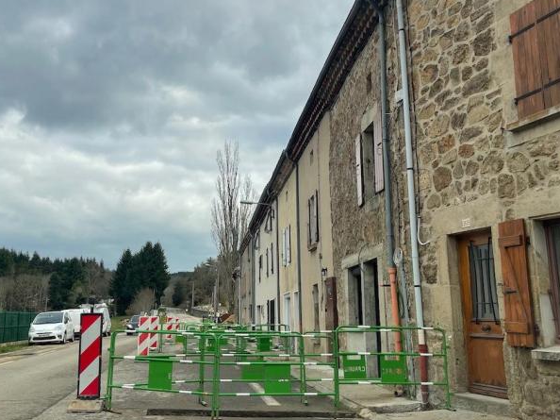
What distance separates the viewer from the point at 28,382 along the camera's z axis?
11.6 metres

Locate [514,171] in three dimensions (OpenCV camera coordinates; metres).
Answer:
(2.86, -0.49, 7.49)

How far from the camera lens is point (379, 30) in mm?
10406

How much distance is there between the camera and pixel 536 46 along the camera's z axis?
727 cm

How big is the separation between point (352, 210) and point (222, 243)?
28.0m

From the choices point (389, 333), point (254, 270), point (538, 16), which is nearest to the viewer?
point (538, 16)

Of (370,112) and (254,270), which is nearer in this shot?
(370,112)

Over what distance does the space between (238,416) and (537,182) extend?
4.65 metres

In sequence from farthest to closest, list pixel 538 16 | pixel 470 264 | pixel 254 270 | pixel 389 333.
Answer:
pixel 254 270
pixel 389 333
pixel 470 264
pixel 538 16

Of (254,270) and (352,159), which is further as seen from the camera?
(254,270)

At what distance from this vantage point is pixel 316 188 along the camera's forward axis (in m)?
17.9

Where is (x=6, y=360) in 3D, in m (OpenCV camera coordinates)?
(-8.94, 4.89, 19.04)

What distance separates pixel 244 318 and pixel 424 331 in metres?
34.0

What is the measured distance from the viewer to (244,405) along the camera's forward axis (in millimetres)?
8775

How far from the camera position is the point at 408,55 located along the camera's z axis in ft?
31.2

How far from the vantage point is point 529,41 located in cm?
738

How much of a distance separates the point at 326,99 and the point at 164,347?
10.7m

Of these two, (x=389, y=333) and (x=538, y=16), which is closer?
(x=538, y=16)

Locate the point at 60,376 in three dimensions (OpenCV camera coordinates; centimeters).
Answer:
(-484, 365, 1297)

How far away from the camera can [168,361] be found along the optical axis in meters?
8.22

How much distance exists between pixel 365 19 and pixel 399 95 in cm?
234

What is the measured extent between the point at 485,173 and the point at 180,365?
971 cm

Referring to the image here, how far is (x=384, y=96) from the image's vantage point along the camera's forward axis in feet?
33.6
